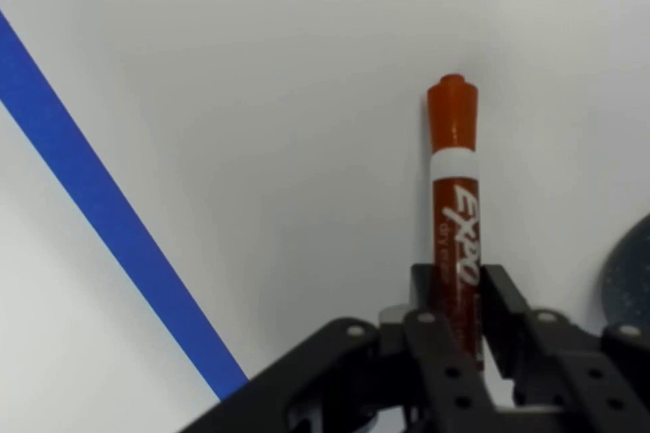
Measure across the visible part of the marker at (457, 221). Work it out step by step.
True size ≈ 1.5 cm
Edge pixels: (433, 222), (479, 221)
Size in pixels = √((479 - 433)² + (222 - 221)²) = 46 px
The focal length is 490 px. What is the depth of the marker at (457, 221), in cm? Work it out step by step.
Depth = focal length × true size / size in pixels = 490 × 1.5 / 46 = 16.0 cm
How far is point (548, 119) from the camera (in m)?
0.185
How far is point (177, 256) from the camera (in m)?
0.227
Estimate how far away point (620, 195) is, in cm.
19.9
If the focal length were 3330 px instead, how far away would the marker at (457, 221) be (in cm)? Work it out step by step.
Depth = focal length × true size / size in pixels = 3330 × 1.5 / 46 = 108.6 cm
